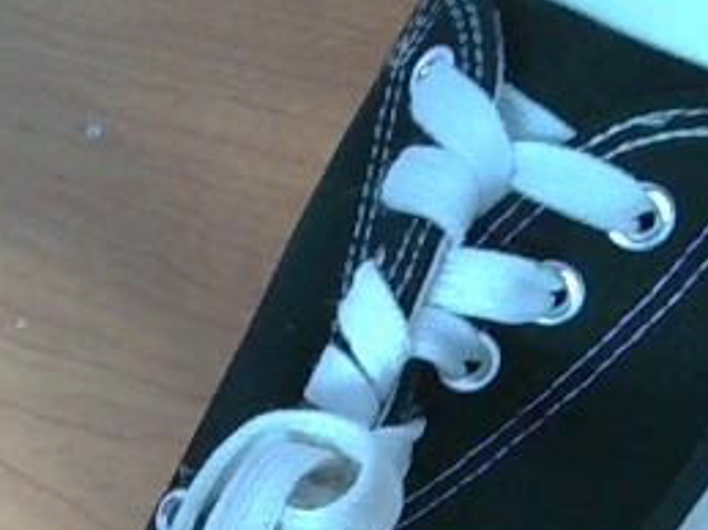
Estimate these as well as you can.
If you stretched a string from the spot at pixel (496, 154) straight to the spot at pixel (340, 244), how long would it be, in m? Around 0.034 m, point to point.
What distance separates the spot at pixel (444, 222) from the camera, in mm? Looks like 152 mm.
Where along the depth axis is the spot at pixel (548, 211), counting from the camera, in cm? The spot at pixel (548, 211) sits about 16.0 cm away.
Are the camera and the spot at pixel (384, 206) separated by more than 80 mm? Yep.
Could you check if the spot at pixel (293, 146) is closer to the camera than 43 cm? Yep.
